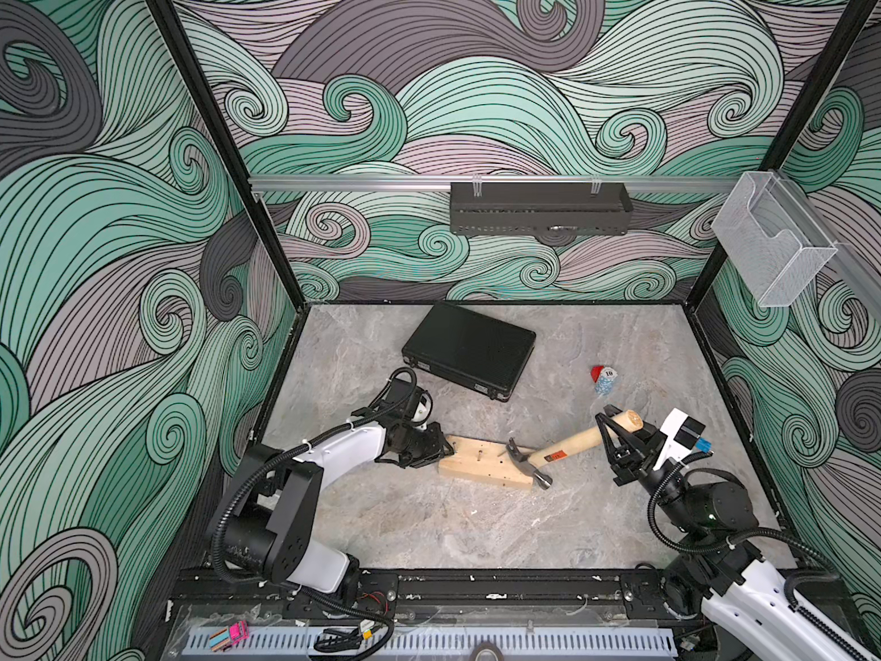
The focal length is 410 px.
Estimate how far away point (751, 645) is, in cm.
58.2
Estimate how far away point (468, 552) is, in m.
0.800
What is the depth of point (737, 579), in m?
0.547
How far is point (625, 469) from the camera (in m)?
0.623
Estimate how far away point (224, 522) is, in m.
0.403
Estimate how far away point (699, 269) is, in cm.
118.7
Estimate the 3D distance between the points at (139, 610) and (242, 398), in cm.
43.1
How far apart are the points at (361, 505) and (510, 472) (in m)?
0.317
